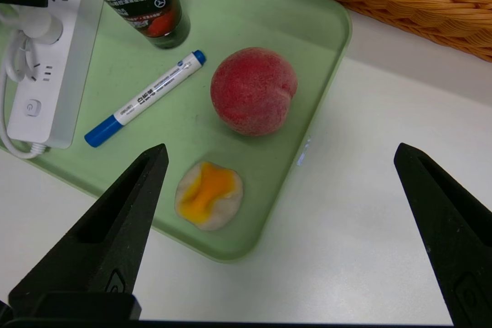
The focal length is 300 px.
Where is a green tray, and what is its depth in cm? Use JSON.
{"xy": [301, 28], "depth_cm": 29.3}
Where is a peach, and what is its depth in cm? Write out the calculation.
Location: (253, 88)
Opposite edges: (237, 131), (267, 49)
Span in pixels = sqrt((267 - 237)**2 + (131 - 49)**2) = 87 px
Real span ~ 6.9 cm
Depth = focal length * real span / span in pixels = 300 * 6.9 / 87 = 23.8 cm
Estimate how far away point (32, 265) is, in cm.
30.2
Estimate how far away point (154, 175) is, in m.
0.103
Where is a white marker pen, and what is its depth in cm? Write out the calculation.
Location: (188, 65)
Opposite edges: (88, 142), (203, 54)
Span in pixels = sqrt((203 - 88)**2 + (142 - 54)**2) = 145 px
Real span ~ 14.5 cm
Depth = focal length * real span / span in pixels = 300 * 14.5 / 145 = 30.0 cm
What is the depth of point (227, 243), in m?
0.277
